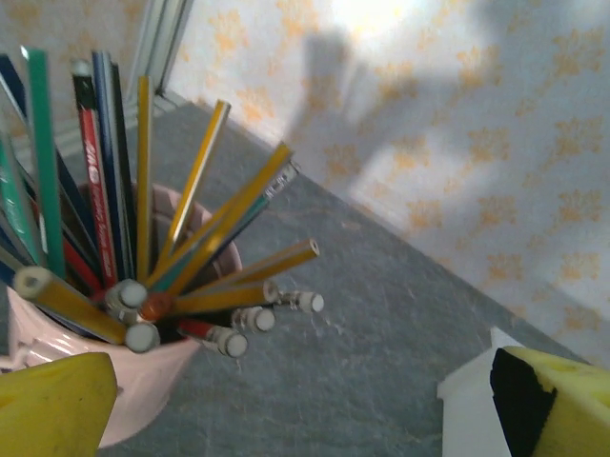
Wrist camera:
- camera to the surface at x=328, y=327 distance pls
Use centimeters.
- 34.7 centimeters
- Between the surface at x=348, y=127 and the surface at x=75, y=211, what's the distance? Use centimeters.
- 39.7 centimeters
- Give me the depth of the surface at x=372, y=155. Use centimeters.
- 51.3 centimeters
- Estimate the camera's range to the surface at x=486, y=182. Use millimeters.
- 489 millimeters
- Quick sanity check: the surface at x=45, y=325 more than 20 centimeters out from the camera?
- no
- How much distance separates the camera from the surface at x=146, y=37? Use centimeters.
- 46.1 centimeters
